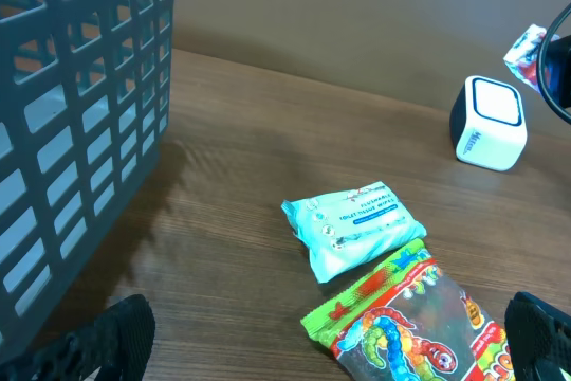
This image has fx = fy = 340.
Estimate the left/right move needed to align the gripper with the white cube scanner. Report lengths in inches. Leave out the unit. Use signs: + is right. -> 8.3
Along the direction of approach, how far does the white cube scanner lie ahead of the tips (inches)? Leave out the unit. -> 14.8
